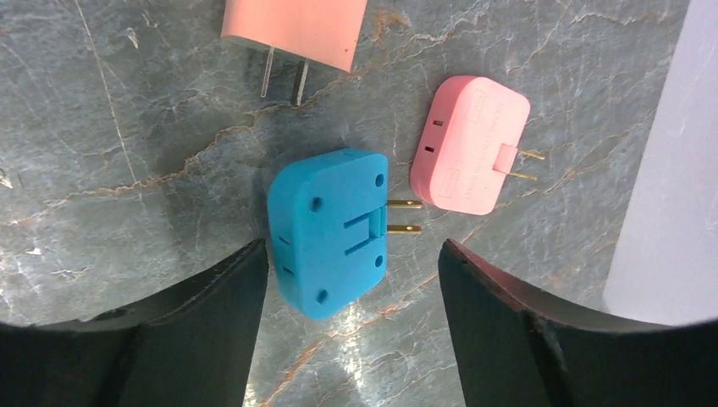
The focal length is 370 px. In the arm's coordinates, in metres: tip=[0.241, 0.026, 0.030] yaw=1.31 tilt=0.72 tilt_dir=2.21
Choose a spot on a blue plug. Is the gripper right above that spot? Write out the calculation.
Blue plug: pixel (328, 191)
Spot straight below the gripper: (352, 245)
Gap right in the image ≈ -0.011 m
Gap up in the image ≈ 0.026 m
Image right, in the arm's axes = (cos(yaw), sin(yaw)) = (cos(1.31), sin(1.31)) = (0.258, 0.966)
Image up, in the arm's axes = (-sin(yaw), cos(yaw)) = (-0.966, 0.258)
Move = gap right × image right + gap up × image up = -0.011 × (0.258, 0.966) + 0.026 × (-0.966, 0.258) = (-0.028, -0.004) m
Target = tip + move = (0.241, 0.026) + (-0.028, -0.004) = (0.213, 0.022) m
Distance to move = √((-0.028)² + (-0.004)²) = 0.028 m
Lined up (within 0.02 m)? 0.028 ≥ 0.02, so no
